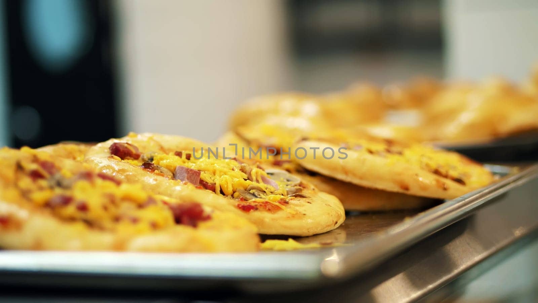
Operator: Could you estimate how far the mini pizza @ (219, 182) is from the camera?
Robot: 39.5 cm or so.
